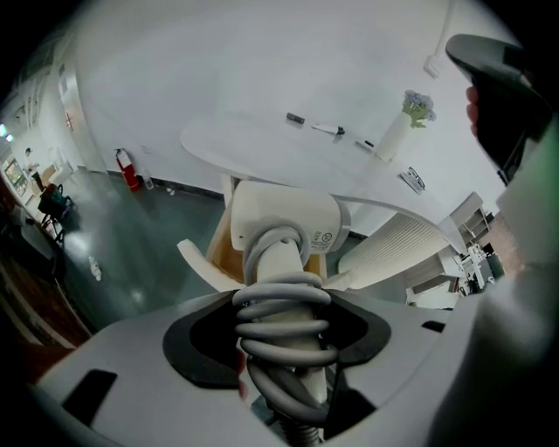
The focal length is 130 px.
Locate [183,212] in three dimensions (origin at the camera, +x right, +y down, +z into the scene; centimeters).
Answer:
(-79.7, -10.3, 96.8)

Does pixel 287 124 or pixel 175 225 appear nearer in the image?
pixel 287 124

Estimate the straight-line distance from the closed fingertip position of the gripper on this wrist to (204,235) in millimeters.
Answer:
985

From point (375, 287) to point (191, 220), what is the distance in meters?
1.67

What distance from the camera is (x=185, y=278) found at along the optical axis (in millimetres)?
744

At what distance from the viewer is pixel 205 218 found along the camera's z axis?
98.0cm

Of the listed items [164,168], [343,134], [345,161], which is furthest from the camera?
[164,168]

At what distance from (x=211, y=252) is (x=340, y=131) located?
0.57 metres

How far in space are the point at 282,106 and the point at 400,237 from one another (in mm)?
832

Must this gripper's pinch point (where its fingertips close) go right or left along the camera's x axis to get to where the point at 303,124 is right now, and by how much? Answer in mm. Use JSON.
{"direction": "right", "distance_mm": 81}

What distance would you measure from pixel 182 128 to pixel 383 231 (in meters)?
1.35

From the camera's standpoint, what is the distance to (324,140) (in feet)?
1.17

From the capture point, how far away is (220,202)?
1.08 meters

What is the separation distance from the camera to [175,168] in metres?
0.88

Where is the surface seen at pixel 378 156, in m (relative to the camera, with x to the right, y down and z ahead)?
(0.393, -0.269, 0.416)

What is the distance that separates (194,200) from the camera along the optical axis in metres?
1.04

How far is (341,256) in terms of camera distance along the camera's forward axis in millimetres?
1002

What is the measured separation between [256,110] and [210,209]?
0.80 meters

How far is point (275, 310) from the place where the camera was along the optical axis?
3.09 inches

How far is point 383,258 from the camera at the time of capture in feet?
1.85

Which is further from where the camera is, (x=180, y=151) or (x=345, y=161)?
(x=180, y=151)

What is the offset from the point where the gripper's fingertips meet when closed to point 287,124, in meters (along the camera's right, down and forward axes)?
(0.021, -0.386, 0.266)

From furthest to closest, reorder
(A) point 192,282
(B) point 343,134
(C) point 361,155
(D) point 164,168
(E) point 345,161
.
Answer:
(D) point 164,168, (A) point 192,282, (B) point 343,134, (C) point 361,155, (E) point 345,161

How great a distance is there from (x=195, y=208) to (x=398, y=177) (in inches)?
51.42

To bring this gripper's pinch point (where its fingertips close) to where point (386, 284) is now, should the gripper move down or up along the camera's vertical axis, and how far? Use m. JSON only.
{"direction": "down", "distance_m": 0.521}

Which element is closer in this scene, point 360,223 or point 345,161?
point 345,161

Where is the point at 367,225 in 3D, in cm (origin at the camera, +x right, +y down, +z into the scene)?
(74.9, 0.8, 100.4)
